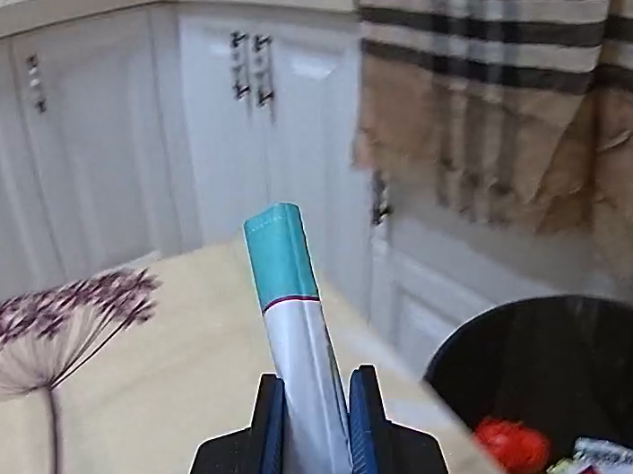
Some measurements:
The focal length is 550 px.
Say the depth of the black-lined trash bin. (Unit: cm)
43.3 cm.
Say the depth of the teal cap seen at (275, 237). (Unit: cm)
14.3 cm.
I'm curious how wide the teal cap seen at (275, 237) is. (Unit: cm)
1.5 cm.
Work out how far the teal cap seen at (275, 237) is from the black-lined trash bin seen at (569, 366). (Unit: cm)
38.3 cm.
